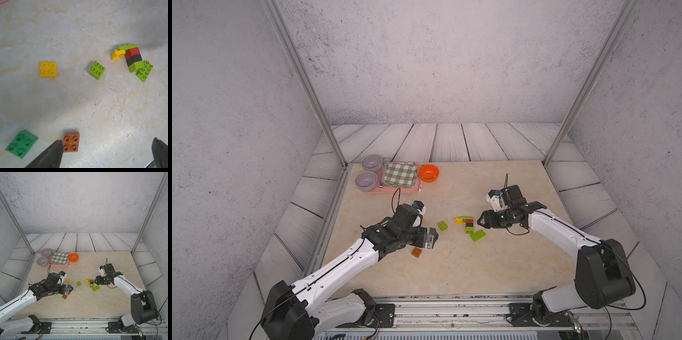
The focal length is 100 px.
In the real scene, pixel (117,152) and the brown-orange square plastic brick at (71,142) are separated by 0.118 m, point to point.
The brown-orange square plastic brick at (71,142) appears at a camera distance of 0.199 m.
The distance of pixel (38,52) from pixel (118,58) is about 0.200 m.
From the viewpoint of this photo, pixel (155,18) is 0.328 m away.
Pixel (57,45) appears at a camera distance of 0.258 m.
By my estimate, pixel (117,152) is 0.218 m from the camera.
As the crow flies, pixel (88,89) to pixel (90,64) is 0.064 m.
The distance from pixel (57,45) to pixel (155,18) is 0.375 m.
